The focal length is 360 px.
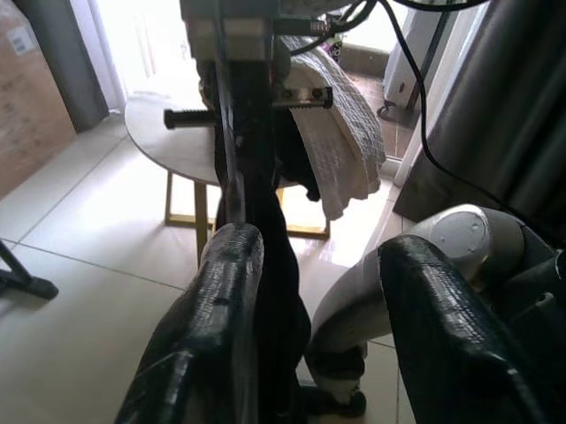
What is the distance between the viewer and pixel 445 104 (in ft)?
3.379

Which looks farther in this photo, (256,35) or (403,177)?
(403,177)

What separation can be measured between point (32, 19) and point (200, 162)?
2.661ft

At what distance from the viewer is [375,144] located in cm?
73.8

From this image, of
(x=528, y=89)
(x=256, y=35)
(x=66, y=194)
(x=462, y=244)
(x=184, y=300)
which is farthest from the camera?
(x=66, y=194)

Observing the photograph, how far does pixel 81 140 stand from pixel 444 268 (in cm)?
147.0

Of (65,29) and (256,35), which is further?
(65,29)

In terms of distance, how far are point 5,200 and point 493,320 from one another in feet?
4.404

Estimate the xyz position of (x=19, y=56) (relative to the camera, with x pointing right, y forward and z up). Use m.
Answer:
(-0.751, 1.009, 0.452)

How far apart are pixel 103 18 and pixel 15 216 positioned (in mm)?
699

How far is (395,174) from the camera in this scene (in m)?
1.344

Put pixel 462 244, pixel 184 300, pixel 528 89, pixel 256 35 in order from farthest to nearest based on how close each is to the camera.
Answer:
pixel 528 89 → pixel 462 244 → pixel 256 35 → pixel 184 300

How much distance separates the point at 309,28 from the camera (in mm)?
231

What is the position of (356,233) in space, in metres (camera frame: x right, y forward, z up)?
(0.242, 1.173, -0.066)

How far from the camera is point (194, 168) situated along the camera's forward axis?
2.186 ft

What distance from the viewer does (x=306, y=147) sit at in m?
0.627

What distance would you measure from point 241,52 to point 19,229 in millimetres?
1098

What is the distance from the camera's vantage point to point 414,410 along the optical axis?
0.074 metres

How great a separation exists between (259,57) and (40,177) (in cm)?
122.1

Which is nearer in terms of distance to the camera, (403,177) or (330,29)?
(330,29)

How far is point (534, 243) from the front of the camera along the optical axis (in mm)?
317

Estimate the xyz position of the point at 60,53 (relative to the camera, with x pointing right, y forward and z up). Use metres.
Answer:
(-0.716, 1.135, 0.517)

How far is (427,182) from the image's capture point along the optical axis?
112.3 centimetres
